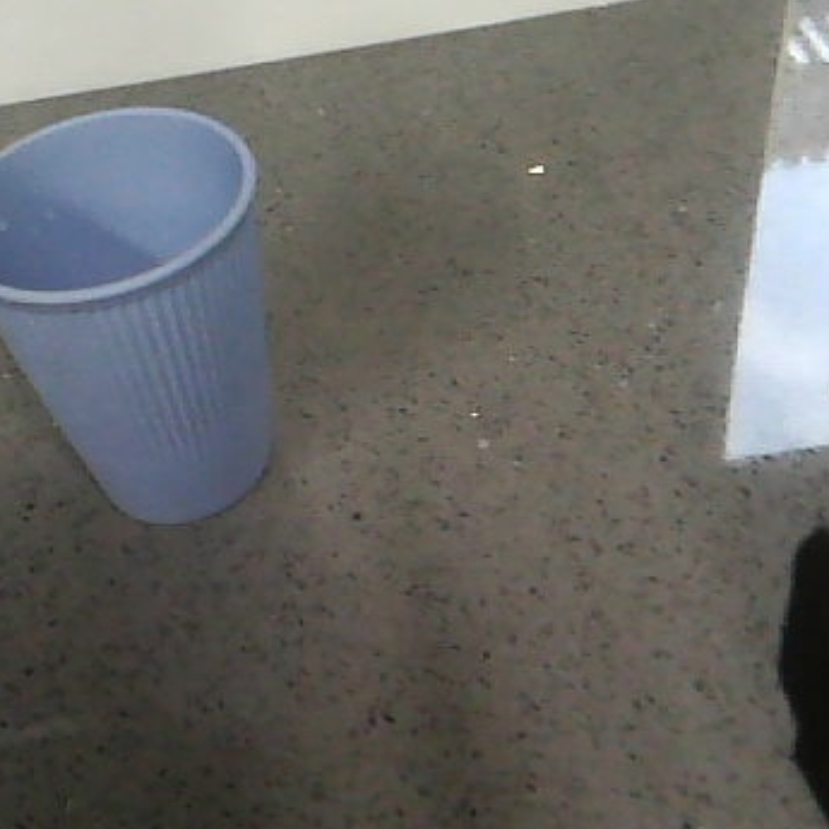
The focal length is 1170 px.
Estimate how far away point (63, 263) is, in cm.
34.5
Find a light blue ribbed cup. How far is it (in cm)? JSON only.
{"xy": [104, 236], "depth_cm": 34.7}
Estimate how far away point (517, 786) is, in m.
0.29
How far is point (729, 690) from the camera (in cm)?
29.9
